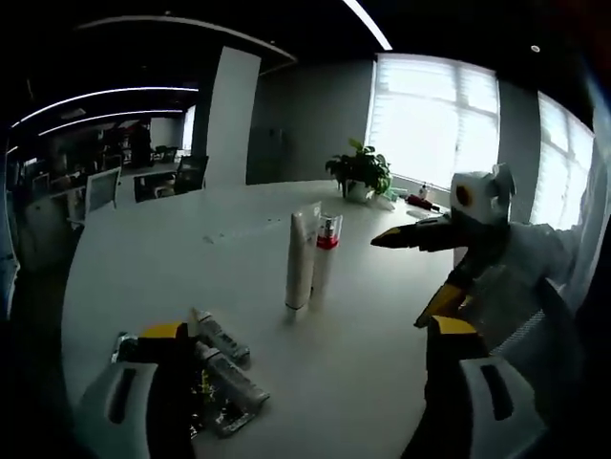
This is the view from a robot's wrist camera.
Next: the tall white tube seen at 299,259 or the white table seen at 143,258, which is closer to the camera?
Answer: The tall white tube is nearer.
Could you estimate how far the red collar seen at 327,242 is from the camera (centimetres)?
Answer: It's 29.8 centimetres away.
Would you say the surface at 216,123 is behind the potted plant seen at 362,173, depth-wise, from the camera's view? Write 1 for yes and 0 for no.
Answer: 1
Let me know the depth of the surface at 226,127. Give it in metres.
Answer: 2.466 metres from the camera.
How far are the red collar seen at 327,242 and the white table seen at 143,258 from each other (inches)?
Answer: 17.5 inches
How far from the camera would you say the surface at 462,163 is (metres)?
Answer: Somewhere near 1.771 metres.
